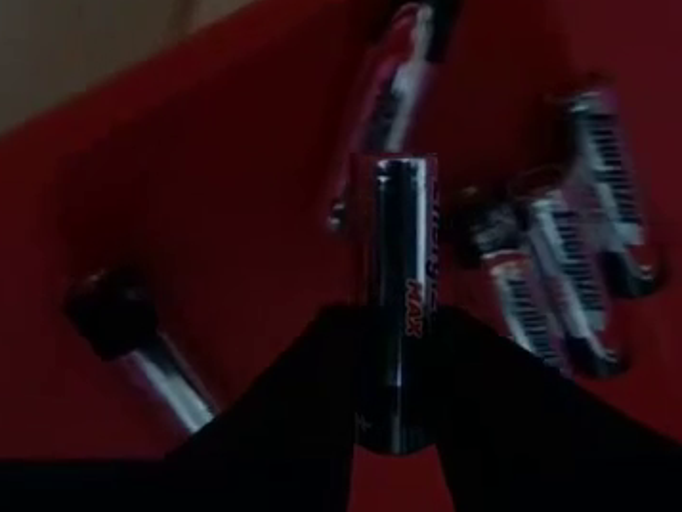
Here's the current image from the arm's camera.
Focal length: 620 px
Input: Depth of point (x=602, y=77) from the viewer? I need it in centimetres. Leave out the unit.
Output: 12.5
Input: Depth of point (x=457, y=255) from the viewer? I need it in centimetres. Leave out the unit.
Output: 11.7
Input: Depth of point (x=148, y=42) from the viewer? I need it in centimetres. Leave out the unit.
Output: 10.4
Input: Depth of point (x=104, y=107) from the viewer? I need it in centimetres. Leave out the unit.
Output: 10.6
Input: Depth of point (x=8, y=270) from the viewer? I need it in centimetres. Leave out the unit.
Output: 11.1
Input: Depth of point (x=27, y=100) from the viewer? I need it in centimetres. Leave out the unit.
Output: 10.2
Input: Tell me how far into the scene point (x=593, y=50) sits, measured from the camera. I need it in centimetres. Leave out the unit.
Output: 12.3
